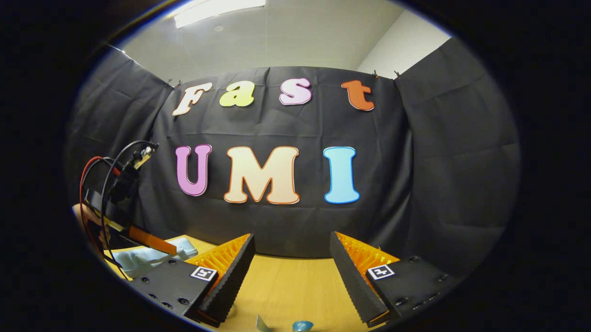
i need the depth for the point at (231, 231)
(in cm) No need to be exact.
69 cm
How far into the scene is the point at (224, 189), counting from the camera? (in cm) No need to be exact.
73 cm
Does the gap between the lens and the point at (297, 84) exceed 40 cm? Return a boolean.
true
